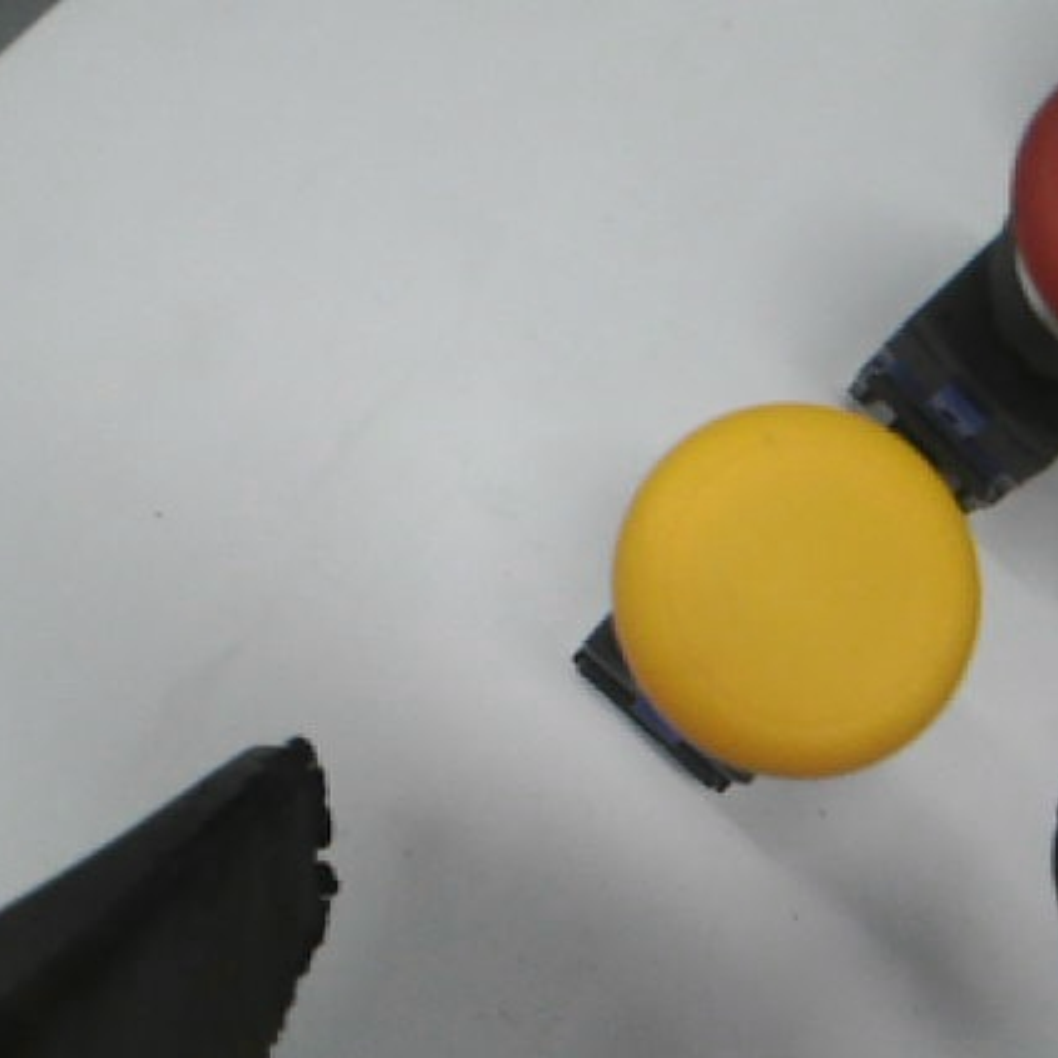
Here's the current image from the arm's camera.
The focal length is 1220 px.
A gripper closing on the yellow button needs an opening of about 4 cm.
